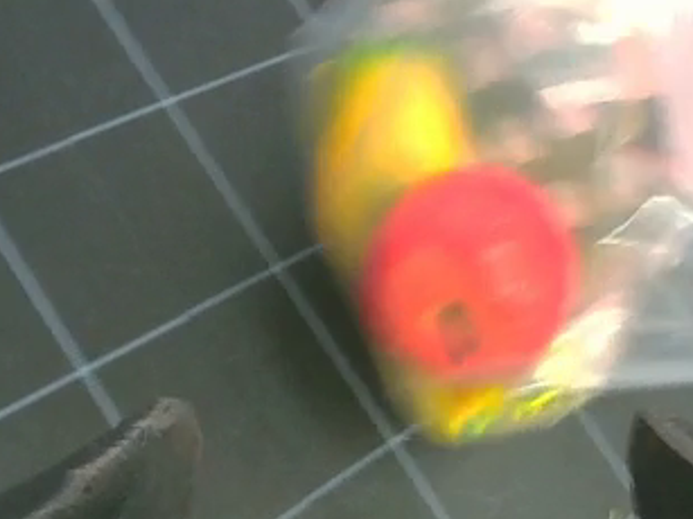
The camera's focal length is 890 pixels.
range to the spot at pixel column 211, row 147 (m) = 0.483
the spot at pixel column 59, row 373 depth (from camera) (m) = 0.414
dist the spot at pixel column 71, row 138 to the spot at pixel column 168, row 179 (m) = 0.051
